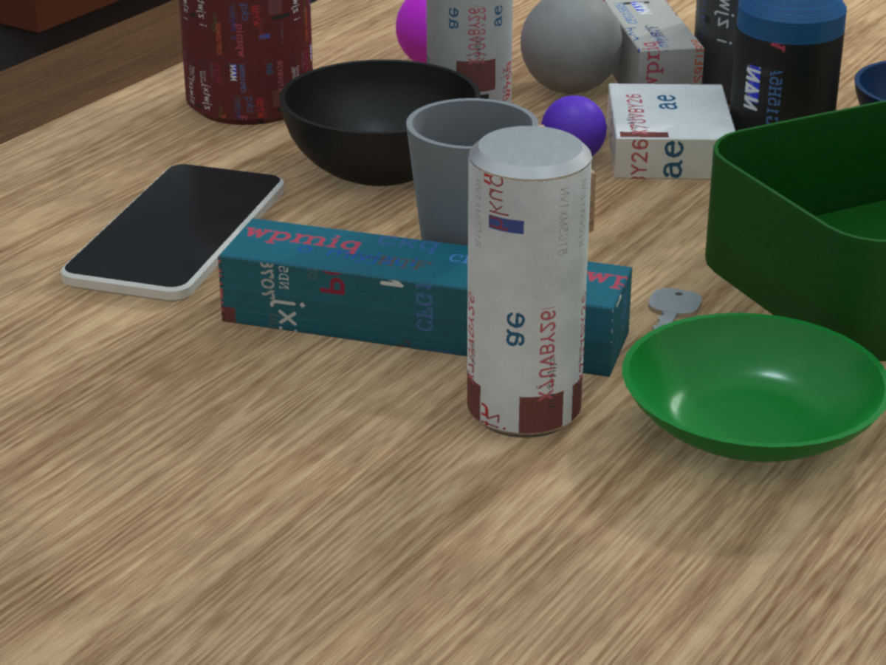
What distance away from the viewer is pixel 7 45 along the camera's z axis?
321.7 centimetres

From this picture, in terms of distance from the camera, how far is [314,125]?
3.390 feet

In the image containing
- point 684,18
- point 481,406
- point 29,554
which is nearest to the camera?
point 29,554

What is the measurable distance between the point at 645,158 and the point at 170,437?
37.7 cm

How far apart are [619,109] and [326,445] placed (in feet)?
1.23

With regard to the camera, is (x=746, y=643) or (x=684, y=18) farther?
(x=684, y=18)

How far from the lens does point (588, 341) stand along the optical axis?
0.87 metres

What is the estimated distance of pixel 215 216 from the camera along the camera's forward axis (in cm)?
101.8

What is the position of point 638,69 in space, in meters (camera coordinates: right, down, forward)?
(0.124, -0.167, 1.163)

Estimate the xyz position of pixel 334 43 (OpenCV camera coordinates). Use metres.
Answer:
(-0.076, -0.204, 1.290)

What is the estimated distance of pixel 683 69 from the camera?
3.829 ft

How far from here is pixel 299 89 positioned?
109.9 centimetres

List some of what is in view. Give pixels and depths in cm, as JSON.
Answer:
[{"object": "phone", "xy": [173, 233], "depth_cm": 100.0}]

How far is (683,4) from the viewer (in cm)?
136.3

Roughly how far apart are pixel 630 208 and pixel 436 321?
20.2 cm

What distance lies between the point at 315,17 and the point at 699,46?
0.32m

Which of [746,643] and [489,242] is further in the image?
[489,242]

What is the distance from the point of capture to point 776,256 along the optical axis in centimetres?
92.0
